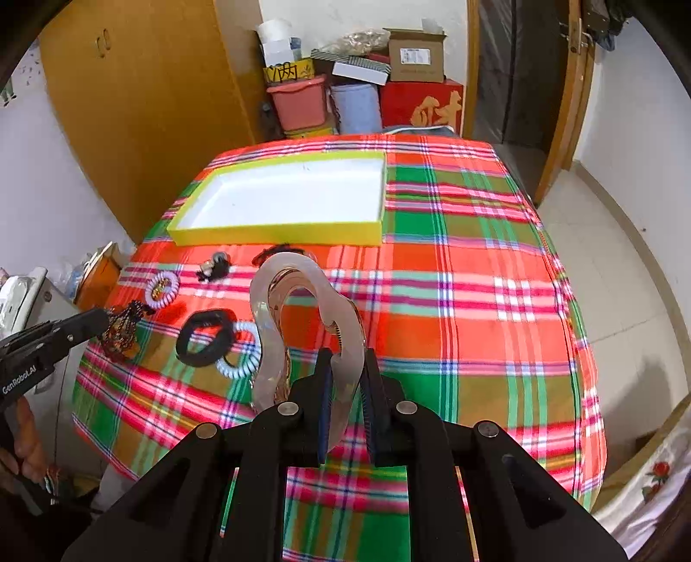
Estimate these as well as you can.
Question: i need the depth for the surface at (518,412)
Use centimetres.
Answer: Around 15.7 centimetres.

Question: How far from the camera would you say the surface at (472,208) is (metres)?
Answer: Around 0.291 metres.

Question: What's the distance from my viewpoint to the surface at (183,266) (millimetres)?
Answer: Around 293 millimetres.

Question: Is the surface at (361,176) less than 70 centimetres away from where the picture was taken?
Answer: Yep.

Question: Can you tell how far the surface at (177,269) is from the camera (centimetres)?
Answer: Around 29.2 centimetres.

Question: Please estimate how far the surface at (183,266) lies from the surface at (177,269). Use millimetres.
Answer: Around 10 millimetres.

